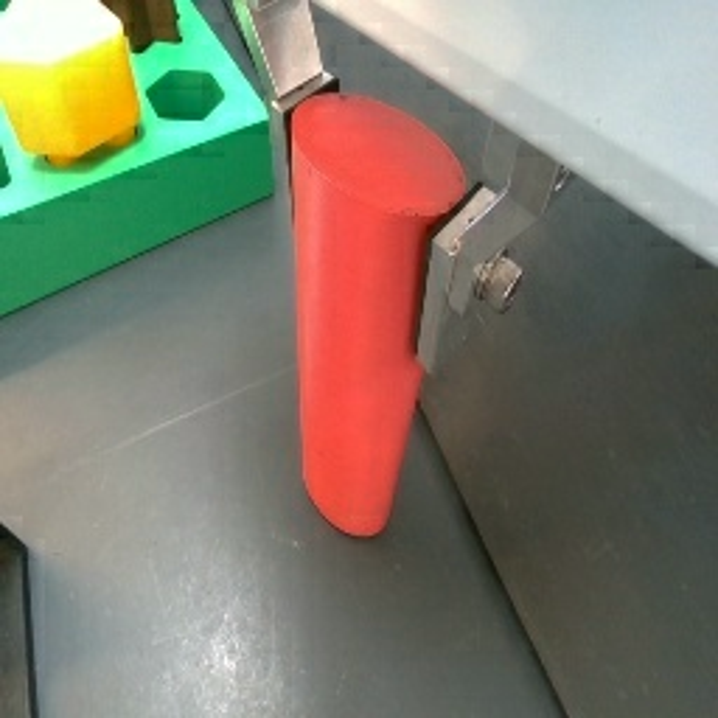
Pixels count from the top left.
Comparing how far pixel column 194, row 315 and pixel column 458, row 626 are from the camera, the nearer is pixel column 458, row 626.
Of pixel column 422, row 466 and pixel column 337, row 450, the one in front from the camera's view is pixel column 337, row 450.
Seen from the camera, of pixel column 705, row 489 and pixel column 430, row 332 the further one is pixel column 705, row 489.
The scene depth at pixel column 346, row 273 is 13.0 cm.
The estimated distance from pixel column 337, row 450 to pixel column 422, row 466 is 8.4 cm.
